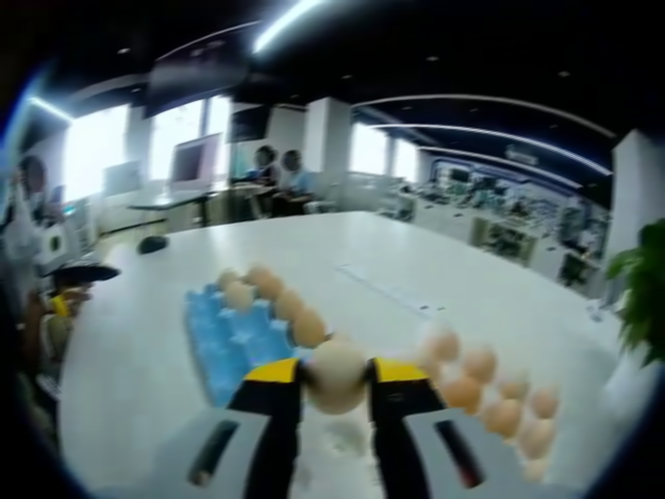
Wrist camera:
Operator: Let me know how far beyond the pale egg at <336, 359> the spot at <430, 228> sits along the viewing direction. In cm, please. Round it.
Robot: roughly 239 centimetres
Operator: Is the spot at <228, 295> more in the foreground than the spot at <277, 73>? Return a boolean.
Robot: true
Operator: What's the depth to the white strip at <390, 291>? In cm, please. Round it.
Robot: roughly 40 centimetres
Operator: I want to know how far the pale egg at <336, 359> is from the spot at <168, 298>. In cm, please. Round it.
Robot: roughly 34 centimetres
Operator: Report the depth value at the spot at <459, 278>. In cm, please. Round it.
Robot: roughly 48 centimetres
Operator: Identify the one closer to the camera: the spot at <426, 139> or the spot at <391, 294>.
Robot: the spot at <391, 294>
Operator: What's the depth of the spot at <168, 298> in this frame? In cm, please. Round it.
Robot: roughly 29 centimetres
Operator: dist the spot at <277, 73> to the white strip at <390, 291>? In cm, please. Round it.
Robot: roughly 391 centimetres
